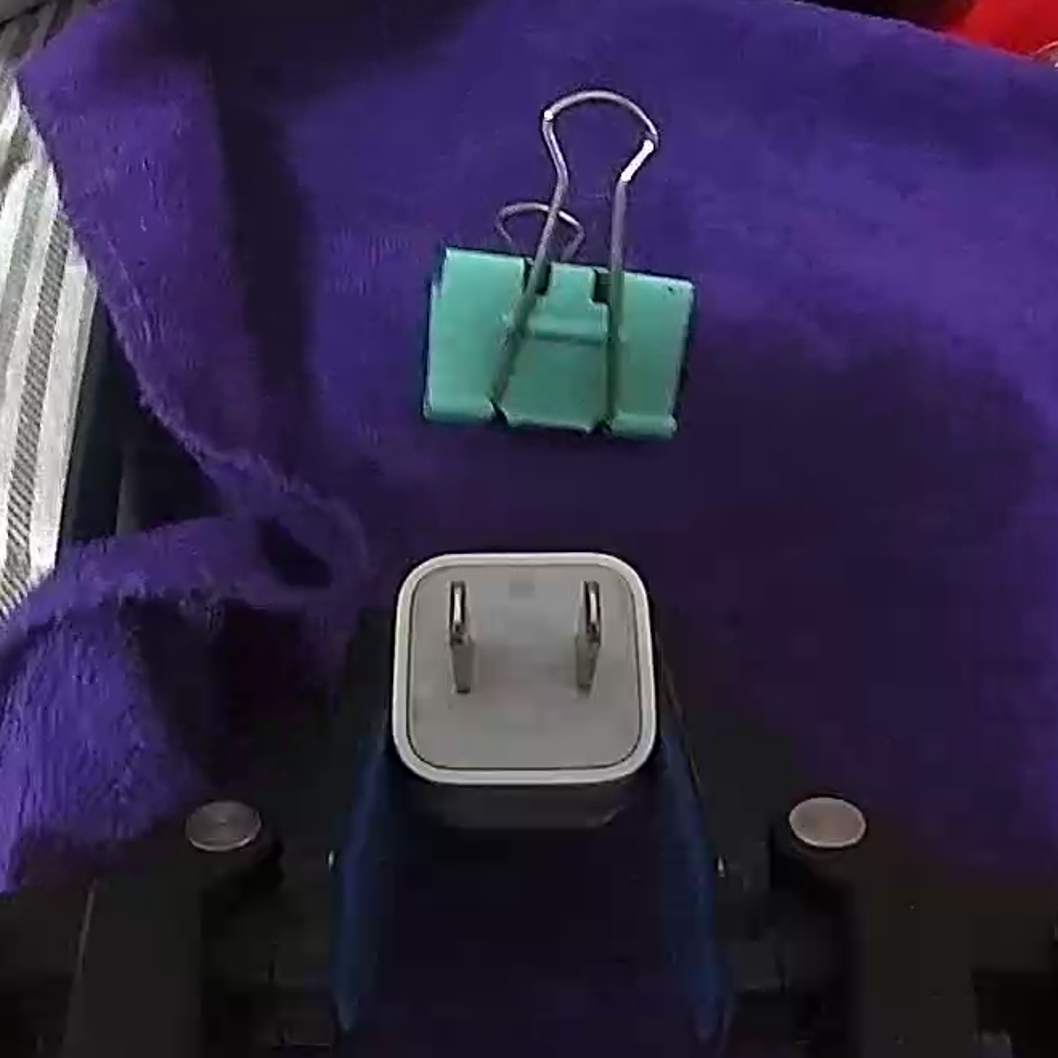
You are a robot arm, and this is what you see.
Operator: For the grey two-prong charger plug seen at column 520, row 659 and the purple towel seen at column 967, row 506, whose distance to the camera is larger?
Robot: The purple towel
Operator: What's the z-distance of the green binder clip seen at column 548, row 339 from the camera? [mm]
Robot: Roughly 156 mm
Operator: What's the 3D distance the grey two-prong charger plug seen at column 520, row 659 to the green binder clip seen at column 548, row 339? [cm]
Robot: Roughly 6.8 cm
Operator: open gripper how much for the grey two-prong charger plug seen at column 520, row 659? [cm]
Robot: Roughly 2.6 cm
